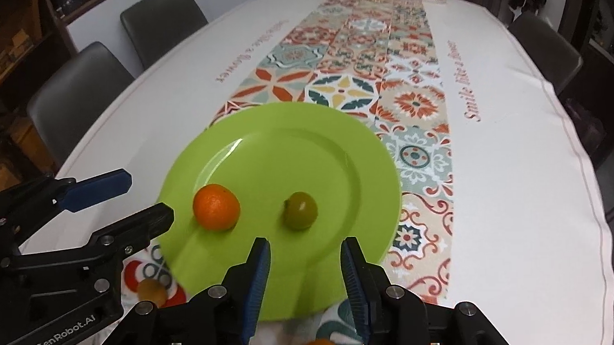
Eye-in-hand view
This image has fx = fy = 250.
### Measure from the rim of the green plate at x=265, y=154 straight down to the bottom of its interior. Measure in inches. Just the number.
0.6

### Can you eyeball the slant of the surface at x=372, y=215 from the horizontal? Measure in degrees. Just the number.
16

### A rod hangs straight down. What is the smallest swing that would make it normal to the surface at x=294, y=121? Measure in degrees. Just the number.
19

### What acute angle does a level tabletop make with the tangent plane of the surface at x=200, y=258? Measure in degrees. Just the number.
21

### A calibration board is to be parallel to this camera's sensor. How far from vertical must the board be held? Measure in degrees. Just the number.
53

